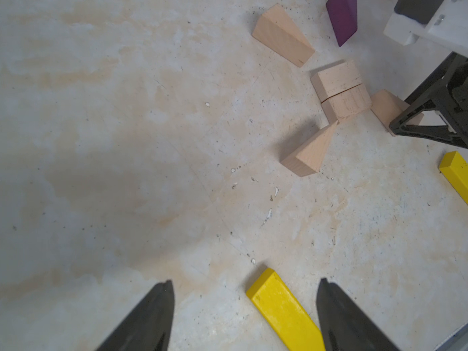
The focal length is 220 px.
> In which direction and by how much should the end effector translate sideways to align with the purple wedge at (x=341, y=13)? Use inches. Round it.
right 5 inches
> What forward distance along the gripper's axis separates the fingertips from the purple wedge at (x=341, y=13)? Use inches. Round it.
roughly 10 inches
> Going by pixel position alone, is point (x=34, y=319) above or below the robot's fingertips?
below
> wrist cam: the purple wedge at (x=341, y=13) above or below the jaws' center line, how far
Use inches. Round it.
up 4 inches
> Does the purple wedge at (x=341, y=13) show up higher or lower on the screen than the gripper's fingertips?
higher
